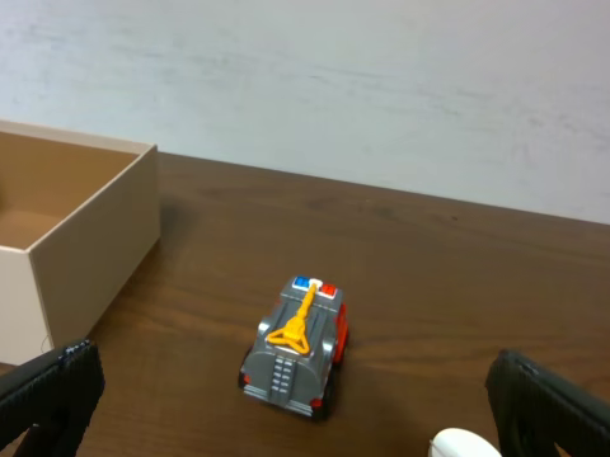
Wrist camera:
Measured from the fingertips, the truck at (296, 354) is 15 centimeters away.
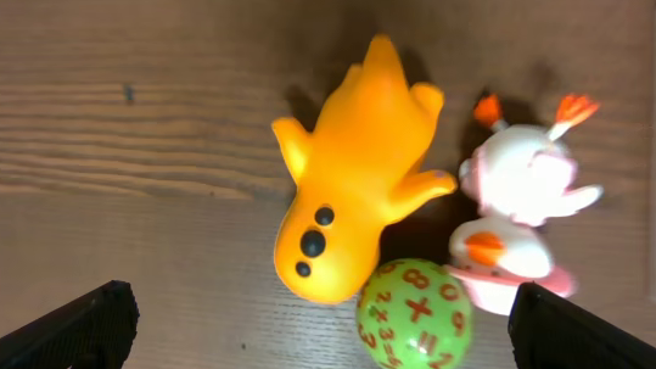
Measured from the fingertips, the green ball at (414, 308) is 12 centimeters away.
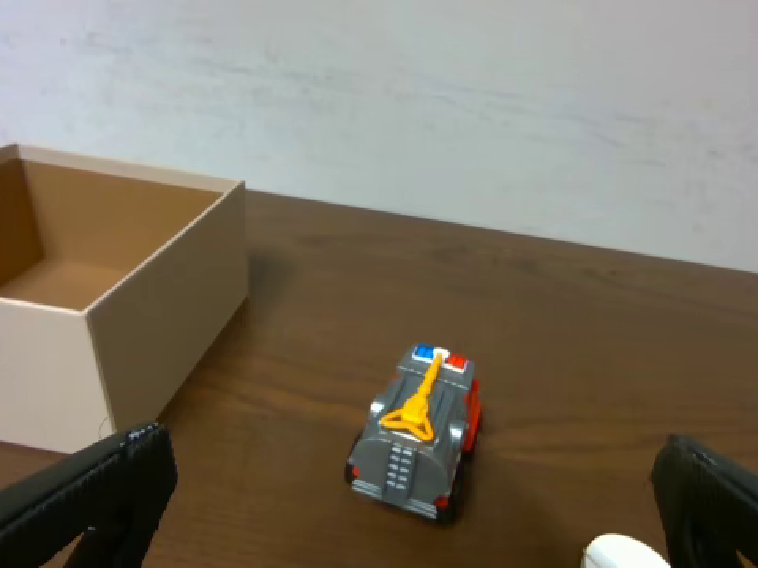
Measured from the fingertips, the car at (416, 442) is 15 centimeters away.
